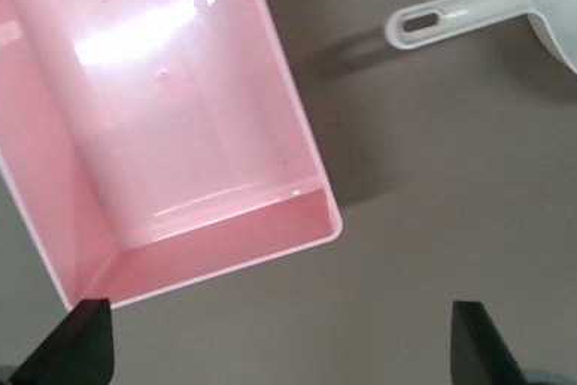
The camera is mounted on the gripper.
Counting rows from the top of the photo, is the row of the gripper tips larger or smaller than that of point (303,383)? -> smaller
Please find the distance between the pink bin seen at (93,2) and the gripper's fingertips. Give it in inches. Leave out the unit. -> 17
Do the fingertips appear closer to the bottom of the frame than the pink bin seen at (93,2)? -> yes
